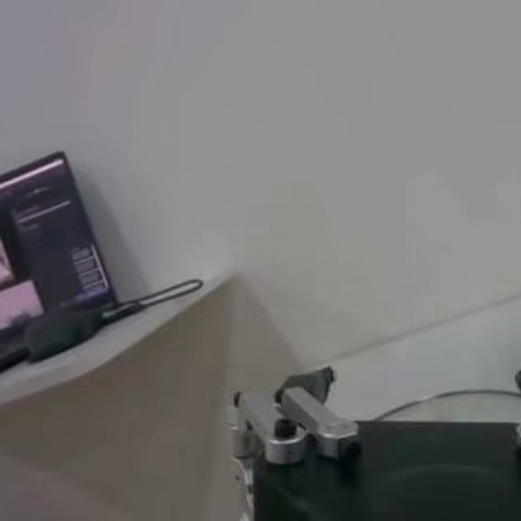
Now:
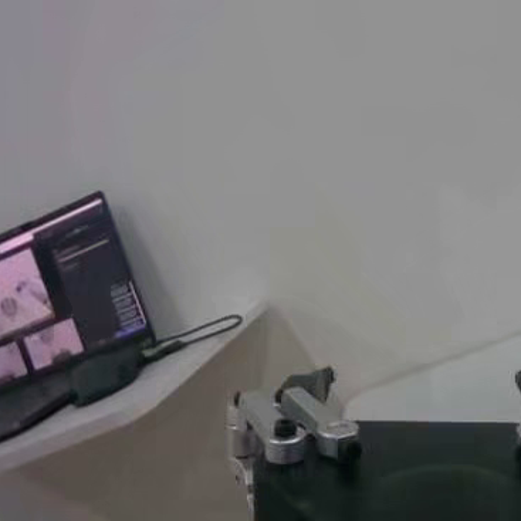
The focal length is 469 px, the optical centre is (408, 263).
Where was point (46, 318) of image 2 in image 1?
[4, 279]
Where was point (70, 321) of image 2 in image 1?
[29, 283]
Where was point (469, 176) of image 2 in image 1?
[437, 150]
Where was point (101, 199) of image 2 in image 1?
[62, 159]
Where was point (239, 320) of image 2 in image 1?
[199, 284]
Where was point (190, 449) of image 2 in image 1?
[153, 415]
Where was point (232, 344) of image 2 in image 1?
[192, 306]
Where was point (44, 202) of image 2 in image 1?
[3, 160]
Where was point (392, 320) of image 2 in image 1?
[357, 291]
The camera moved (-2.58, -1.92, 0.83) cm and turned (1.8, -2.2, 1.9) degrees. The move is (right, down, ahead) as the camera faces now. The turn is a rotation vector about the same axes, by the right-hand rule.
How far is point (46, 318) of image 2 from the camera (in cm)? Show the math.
In image 1: (4, 279)
Lens distortion: too large to triangulate
Depth ≈ 77.2 cm
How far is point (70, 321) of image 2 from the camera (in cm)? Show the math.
In image 1: (29, 283)
Lens distortion: small
Corrected for the turn = (29, 283) rotated by (-1.8, 2.2, -1.9) degrees = (58, 309)
Disparity in x = 58 - 70 = -12 px
Pixels from centre = 58 - 408 = -350 px
Depth = (focal length × move right - pixels from centre × move ahead) / disparity = (469 × (-2.58) - (-350) × 0.83) / (-12) = (-1210.02 - (-290.5)) / (-12) = -919.52 / (-12) = 76.6 cm
